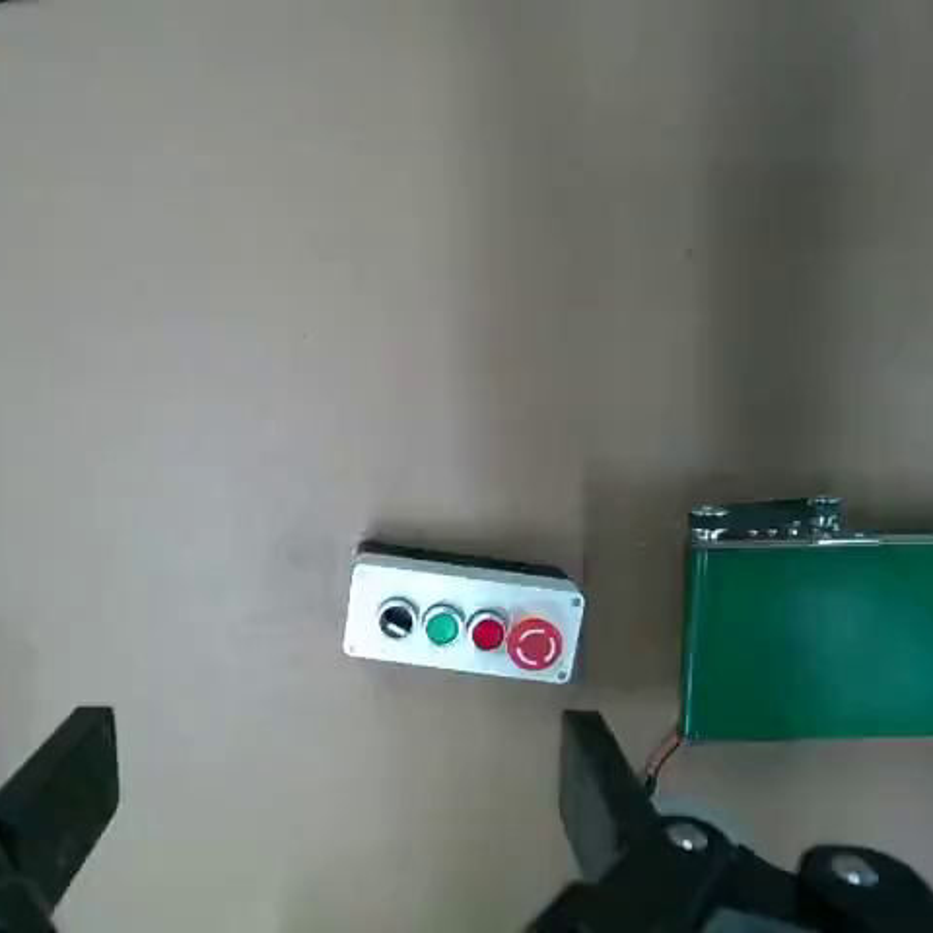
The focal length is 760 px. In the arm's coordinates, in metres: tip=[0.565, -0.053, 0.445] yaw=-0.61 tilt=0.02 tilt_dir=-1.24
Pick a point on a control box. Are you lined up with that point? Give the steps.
Control box: pixel (463, 622)
Going straight down, the gripper lands at: (373, 462)
Error right in the image ≈ 0.065 m
Error up in the image ≈ -0.109 m
Image right, in the arm's axes = (cos(yaw), sin(yaw)) = (cos(-0.61), sin(-0.61)) = (0.820, -0.573)
Image up, in the arm's axes = (-sin(yaw), cos(yaw)) = (0.573, 0.820)
Move = error right × image right + error up × image up = 0.065 × (0.820, -0.573) + (-0.109) × (0.573, 0.820) = (-0.009, -0.127) m
Target = tip + move = (0.565, -0.053) + (-0.009, -0.127) = (0.556, -0.180) m
Distance to move = √((-0.009)² + (-0.127)²) = 0.127 m
Lined up (within 0.02 m)? 0.127 ≥ 0.02, so no
